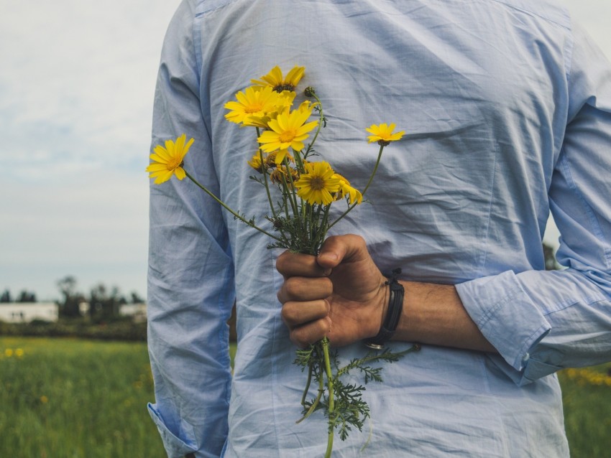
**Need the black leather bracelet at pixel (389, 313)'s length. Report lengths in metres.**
0.083m

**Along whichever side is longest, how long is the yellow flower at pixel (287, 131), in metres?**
0.054m

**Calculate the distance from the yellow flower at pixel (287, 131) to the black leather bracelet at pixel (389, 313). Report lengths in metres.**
0.224m

